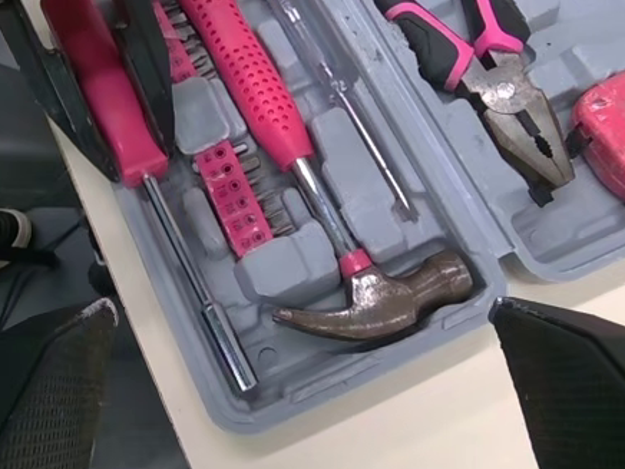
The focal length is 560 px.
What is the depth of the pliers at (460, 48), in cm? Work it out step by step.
Actual span: about 4.9 cm
Edge pixels: (421, 73), (519, 13)
Span in pixels = sqrt((519 - 421)^2 + (73 - 13)^2) = 115 px
Distance = focal length * actual span / span in pixels = 560 * 4.9 / 115 = 23.9 cm
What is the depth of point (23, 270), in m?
0.982
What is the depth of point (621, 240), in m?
0.216
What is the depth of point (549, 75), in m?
0.233
